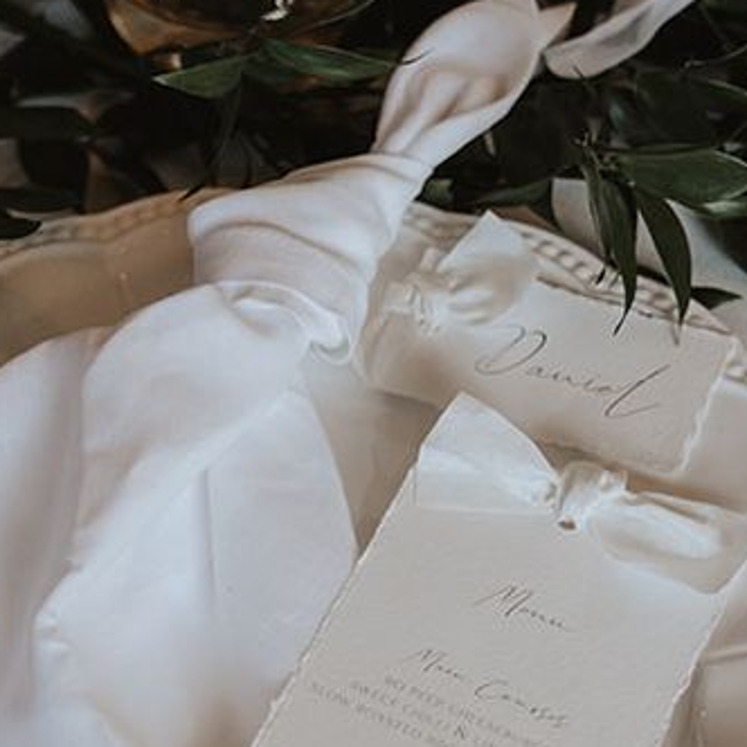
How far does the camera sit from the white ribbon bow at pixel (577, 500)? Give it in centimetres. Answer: Maybe 67.0 centimetres.
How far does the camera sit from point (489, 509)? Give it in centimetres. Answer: Maybe 67.3 centimetres.
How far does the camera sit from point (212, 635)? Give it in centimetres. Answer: Maybe 65.1 centimetres.
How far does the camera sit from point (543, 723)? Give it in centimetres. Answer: Maybe 64.3 centimetres.
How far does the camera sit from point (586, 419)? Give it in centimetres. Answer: Maybe 70.8 centimetres.
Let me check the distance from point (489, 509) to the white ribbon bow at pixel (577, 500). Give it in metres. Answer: Straight line: 0.023 metres.
